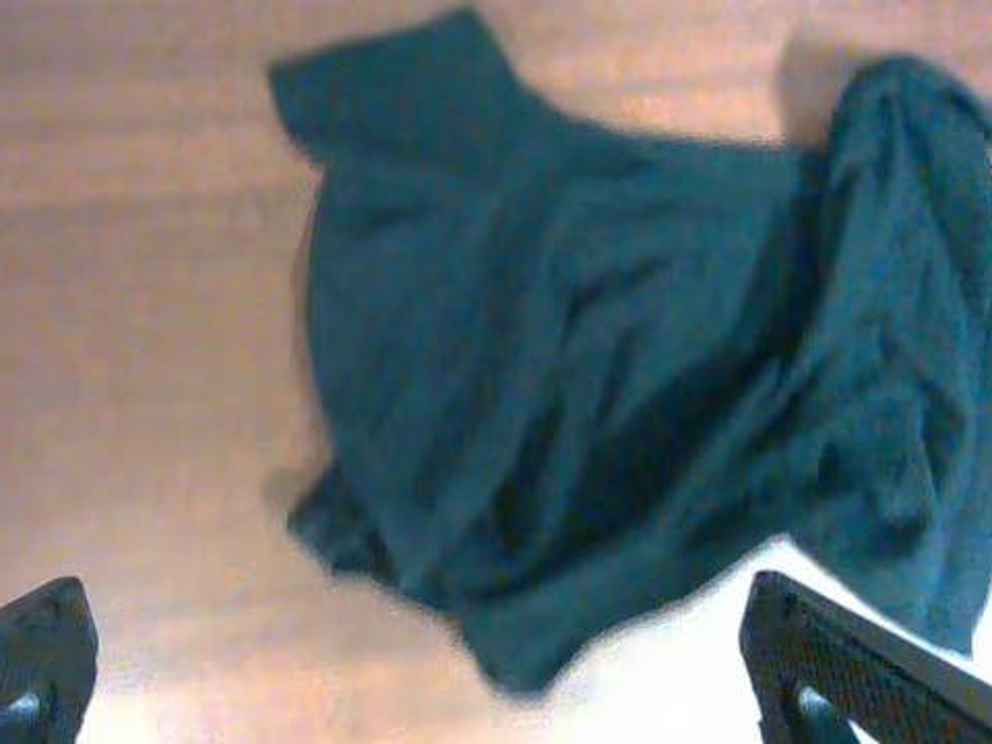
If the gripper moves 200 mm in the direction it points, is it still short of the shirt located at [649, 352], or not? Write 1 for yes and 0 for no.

1

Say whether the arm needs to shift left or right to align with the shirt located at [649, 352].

right

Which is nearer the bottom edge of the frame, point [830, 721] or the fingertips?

point [830, 721]

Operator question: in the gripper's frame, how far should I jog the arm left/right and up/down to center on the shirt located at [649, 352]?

right 134 mm and down 92 mm

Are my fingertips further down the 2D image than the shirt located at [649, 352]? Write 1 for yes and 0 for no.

1

